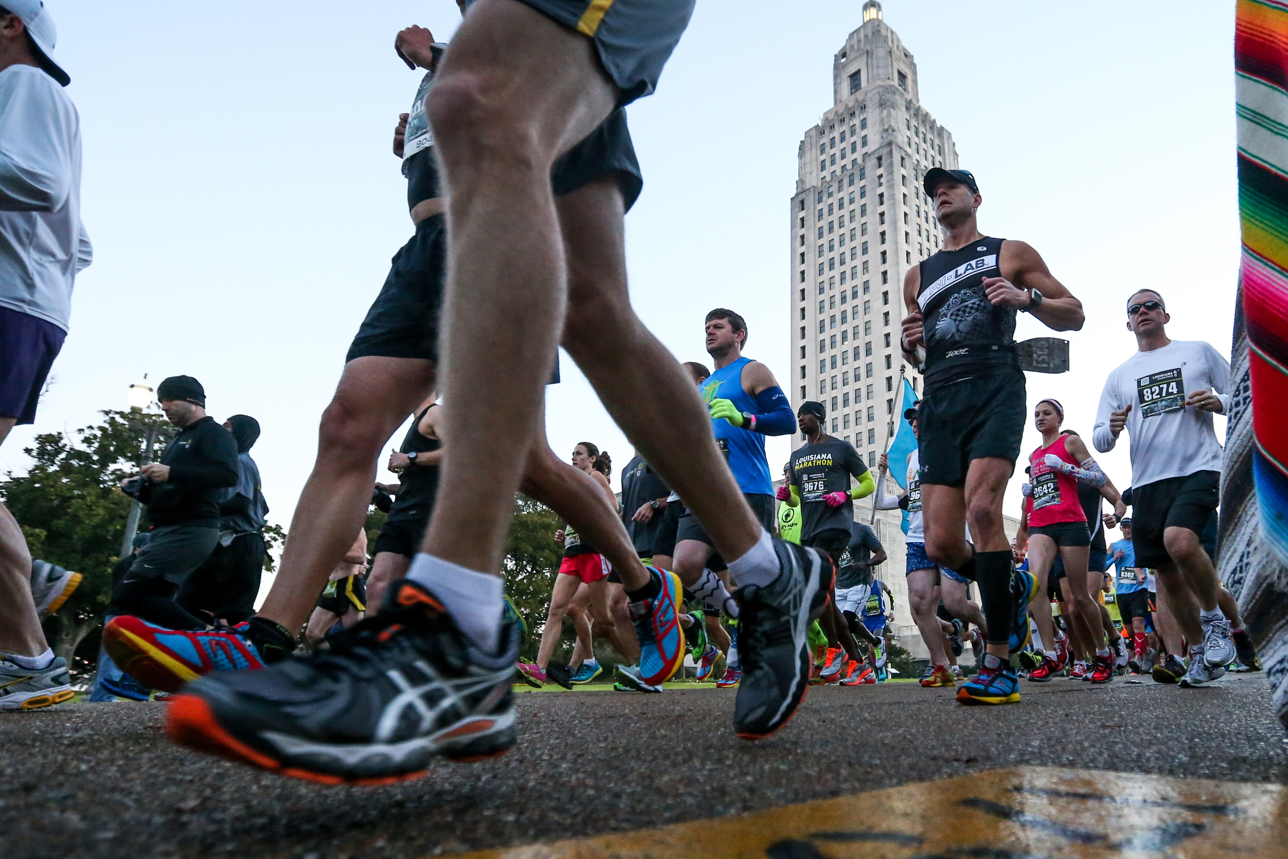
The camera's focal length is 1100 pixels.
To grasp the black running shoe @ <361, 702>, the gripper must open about 12 centimetres.
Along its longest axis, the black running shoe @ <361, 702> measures 28 centimetres.
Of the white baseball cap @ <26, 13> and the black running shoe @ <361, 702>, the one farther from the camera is the white baseball cap.
